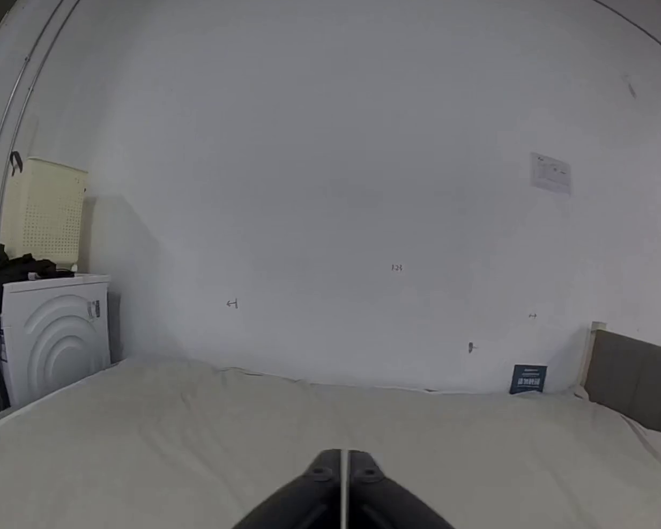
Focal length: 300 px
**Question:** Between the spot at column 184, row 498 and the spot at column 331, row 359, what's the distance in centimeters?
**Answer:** Close to 81.5 centimetres.

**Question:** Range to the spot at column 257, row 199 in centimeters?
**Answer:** Approximately 121.5 centimetres.

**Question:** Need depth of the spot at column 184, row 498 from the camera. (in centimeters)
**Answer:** The camera is 38.3 centimetres from the spot at column 184, row 498.

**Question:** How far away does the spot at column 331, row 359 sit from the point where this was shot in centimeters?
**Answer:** 115.4 centimetres or so.

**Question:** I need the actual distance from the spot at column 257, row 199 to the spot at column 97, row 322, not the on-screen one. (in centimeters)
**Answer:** About 87.3 centimetres apart.

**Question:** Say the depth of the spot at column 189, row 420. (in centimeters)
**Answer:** The camera is 66.1 centimetres from the spot at column 189, row 420.

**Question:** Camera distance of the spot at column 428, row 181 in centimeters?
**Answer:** It's about 115.1 centimetres away.

